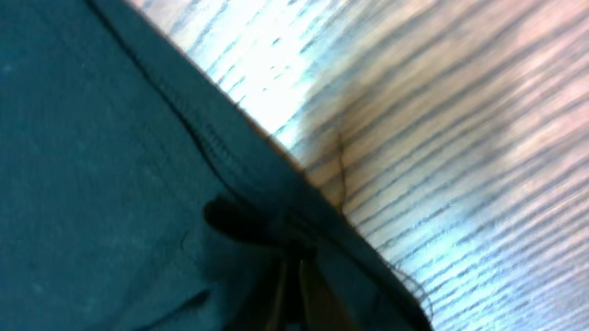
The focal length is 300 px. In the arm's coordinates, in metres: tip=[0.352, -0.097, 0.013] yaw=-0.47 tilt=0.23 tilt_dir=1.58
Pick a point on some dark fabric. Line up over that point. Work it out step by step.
Dark fabric: at (130, 143)
Where the gripper would land: (297, 244)
Offset right in the picture ≈ -0.067 m
Offset up in the picture ≈ 0.037 m
Picture right, in the arm's axes = (cos(yaw), sin(yaw)) = (cos(-0.47), sin(-0.47)) = (0.892, -0.453)
Picture up, in the arm's axes = (-sin(yaw), cos(yaw)) = (0.453, 0.892)
Move = offset right × picture right + offset up × picture up = -0.067 × (0.892, -0.453) + 0.037 × (0.453, 0.892) = (-0.043, 0.063) m
Goal = tip + move = (0.352, -0.097) + (-0.043, 0.063) = (0.309, -0.034) m
Length of the move = √((-0.043)² + 0.063²) = 0.076 m
Lined up to begin with (within 0.02 m)? 0.076 ≥ 0.02, so no
